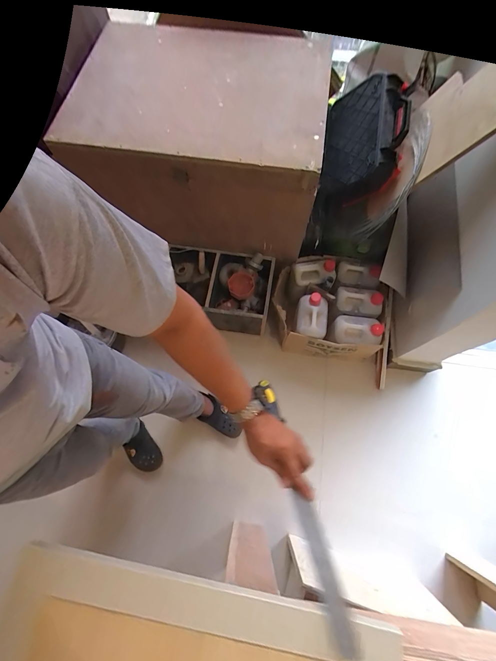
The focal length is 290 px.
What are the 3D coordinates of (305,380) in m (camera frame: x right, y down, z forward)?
(0.270, 0.237, 1.387)

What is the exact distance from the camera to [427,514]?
43.43 inches

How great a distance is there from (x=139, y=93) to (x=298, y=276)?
0.82 m

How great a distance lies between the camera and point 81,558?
0.38 m

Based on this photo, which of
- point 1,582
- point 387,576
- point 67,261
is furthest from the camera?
point 387,576

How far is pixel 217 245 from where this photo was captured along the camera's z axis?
1218 millimetres

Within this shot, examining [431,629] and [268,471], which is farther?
[268,471]

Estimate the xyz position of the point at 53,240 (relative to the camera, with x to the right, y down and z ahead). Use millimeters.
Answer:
(-137, -64, 207)

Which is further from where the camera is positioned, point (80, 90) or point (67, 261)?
point (80, 90)

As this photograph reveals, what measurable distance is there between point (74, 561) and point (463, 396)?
4.645ft

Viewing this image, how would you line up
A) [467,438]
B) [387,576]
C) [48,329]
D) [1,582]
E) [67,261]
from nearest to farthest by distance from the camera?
[67,261], [48,329], [1,582], [387,576], [467,438]

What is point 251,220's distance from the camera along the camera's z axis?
1081 mm

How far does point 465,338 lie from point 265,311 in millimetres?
679

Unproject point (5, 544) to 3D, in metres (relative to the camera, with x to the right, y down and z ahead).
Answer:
(-0.737, 0.651, 0.892)

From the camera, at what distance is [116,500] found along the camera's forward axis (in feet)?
3.54

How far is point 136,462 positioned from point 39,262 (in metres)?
1.09

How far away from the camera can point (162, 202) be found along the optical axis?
108.9cm

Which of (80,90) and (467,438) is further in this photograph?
(467,438)

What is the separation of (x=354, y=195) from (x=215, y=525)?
1259 mm

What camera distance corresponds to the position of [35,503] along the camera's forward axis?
99.2cm

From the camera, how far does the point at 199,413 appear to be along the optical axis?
1.10 metres

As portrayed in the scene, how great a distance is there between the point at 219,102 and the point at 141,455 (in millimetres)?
1280

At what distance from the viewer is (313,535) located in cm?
41.3
